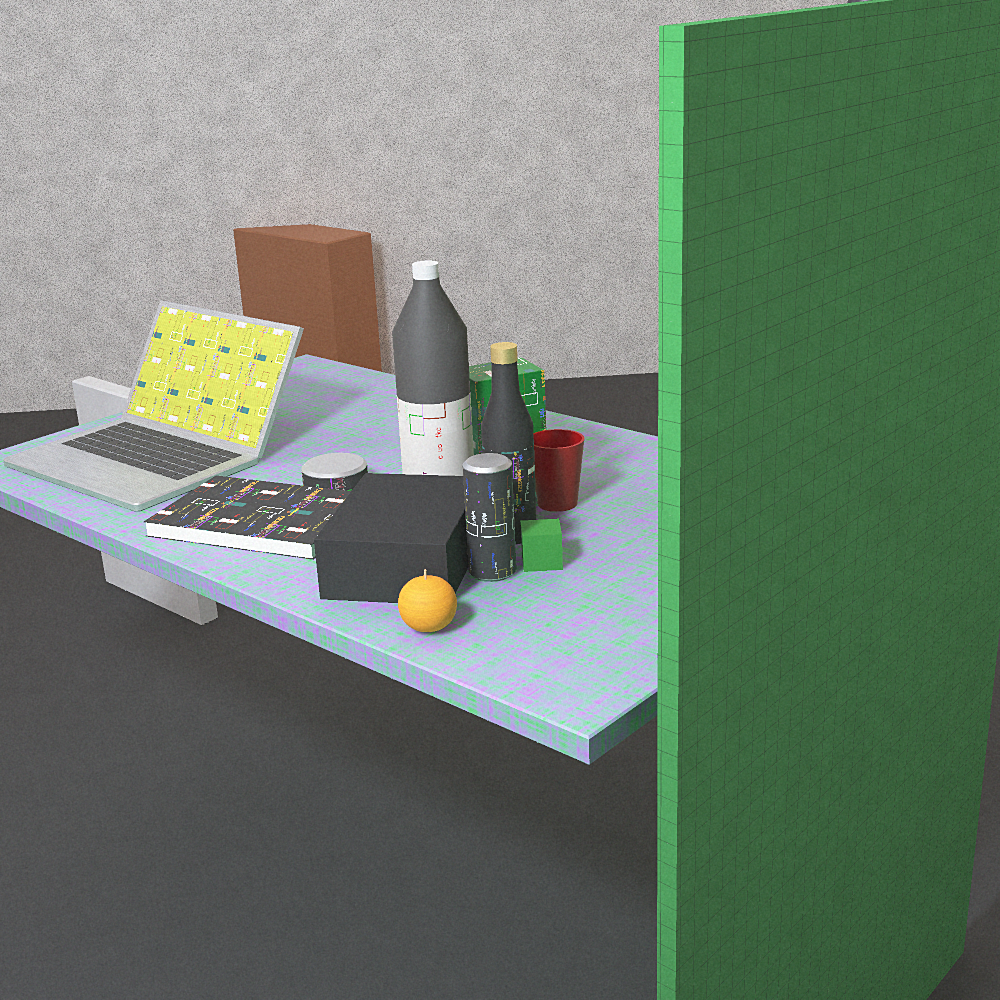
* **the bottle located at [432, 379] depth (from camera):** 1.55 metres
* **the cup located at [558, 468] depth (from camera):** 1.61 metres
* **the can located at [334, 471] depth (from camera):** 1.70 metres
* **the book located at [249, 516] depth (from camera):** 1.62 metres
* **the surface at [455, 470] depth (from camera):** 1.59 metres
* **the surface at [300, 513] depth (from camera):** 1.62 metres
* **the cup located at [558, 468] to the book located at [249, 516] straight line:** 0.38 metres
* **the surface at [815, 101] distance from lens:** 1.02 metres
